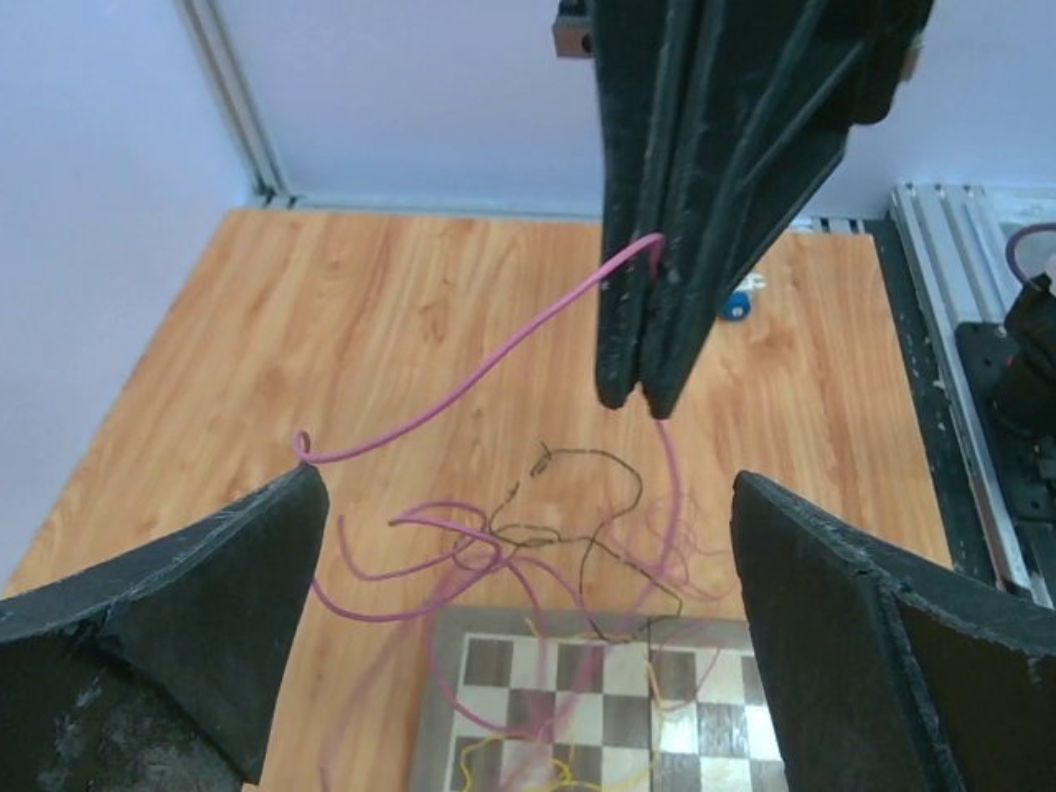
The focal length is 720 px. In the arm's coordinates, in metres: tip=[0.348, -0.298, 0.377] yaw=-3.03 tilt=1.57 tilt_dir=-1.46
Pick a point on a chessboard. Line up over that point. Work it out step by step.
Chessboard: pixel (632, 713)
Spot straight below the gripper: below the picture
Gap right in the picture ≈ 0.030 m
Gap up in the picture ≈ 0.046 m
Picture right, in the arm's axes = (cos(yaw), sin(yaw)) = (cos(-3.03), sin(-3.03)) = (-0.994, -0.111)
Picture up, in the arm's axes = (-sin(yaw), cos(yaw)) = (0.111, -0.994)
Move = gap right · picture right + gap up · picture up = 0.030 · (-0.994, -0.111) + 0.046 · (0.111, -0.994) = (-0.025, -0.049) m
Target = tip + move = (0.348, -0.298) + (-0.025, -0.049) = (0.323, -0.347) m
Distance to move = √((-0.025)² + (-0.049)²) = 0.055 m
Lined up to begin with (within 0.02 m)? 0.055 ≥ 0.02, so no
